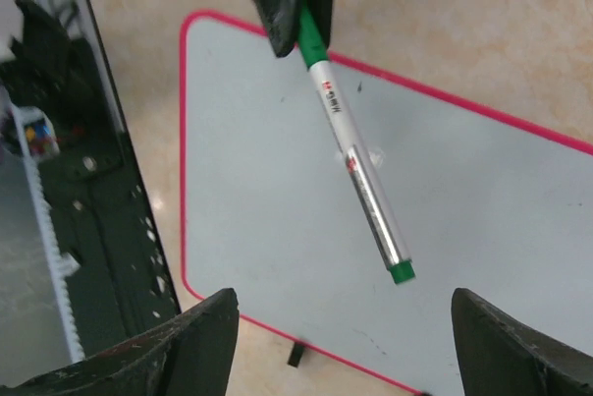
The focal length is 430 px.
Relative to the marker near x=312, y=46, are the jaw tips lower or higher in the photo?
lower

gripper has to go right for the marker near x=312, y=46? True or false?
false

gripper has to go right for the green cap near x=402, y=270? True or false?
true

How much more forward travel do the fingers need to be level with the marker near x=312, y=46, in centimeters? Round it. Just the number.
10

